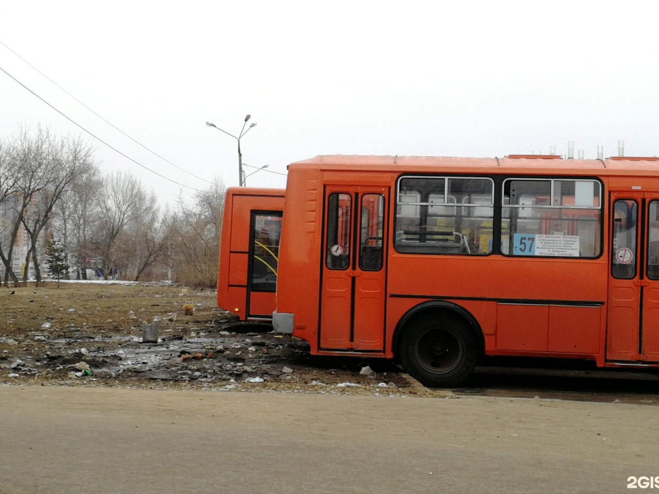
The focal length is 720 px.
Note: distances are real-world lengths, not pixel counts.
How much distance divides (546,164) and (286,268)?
13.3 feet

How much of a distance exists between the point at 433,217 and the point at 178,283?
38.8 m

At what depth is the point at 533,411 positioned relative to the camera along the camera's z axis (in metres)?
7.93

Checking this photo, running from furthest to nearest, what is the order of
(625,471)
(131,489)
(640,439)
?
1. (640,439)
2. (625,471)
3. (131,489)

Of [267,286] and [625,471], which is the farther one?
[267,286]

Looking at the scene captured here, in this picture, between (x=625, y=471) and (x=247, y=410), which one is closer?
(x=625, y=471)

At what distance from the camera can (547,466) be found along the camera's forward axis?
532 centimetres

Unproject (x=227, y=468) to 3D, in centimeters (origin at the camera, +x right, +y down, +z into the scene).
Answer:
(-70, 152, 497)

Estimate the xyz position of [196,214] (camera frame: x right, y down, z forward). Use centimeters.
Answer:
(-1062, -258, 5788)

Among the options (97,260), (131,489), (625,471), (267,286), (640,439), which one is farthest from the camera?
(97,260)

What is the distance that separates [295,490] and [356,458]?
0.91 metres

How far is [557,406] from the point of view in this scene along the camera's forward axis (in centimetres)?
850

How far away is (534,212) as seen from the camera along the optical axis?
33.7 feet

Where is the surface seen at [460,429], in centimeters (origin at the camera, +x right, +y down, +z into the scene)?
(121, 170, 671)

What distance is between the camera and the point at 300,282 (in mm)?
10645

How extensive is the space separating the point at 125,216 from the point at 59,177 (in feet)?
107

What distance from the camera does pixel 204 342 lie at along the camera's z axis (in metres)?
14.1

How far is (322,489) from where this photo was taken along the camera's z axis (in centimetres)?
457

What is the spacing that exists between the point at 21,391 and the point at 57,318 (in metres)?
9.49

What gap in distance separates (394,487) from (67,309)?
17563mm

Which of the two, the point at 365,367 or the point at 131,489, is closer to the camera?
the point at 131,489

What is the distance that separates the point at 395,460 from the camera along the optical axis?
17.5 feet

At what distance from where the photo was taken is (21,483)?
14.9ft
